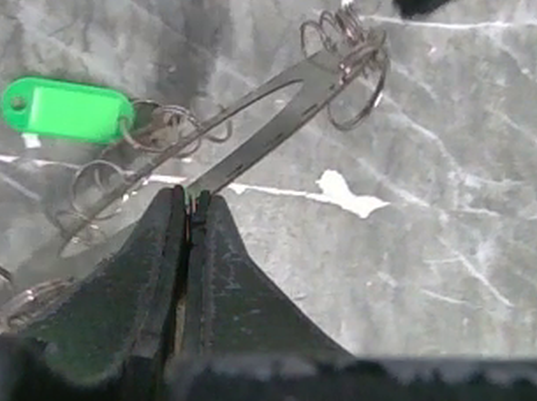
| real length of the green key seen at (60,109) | 5 cm |
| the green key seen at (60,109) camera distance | 28 cm |
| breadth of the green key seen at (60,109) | 2 cm |
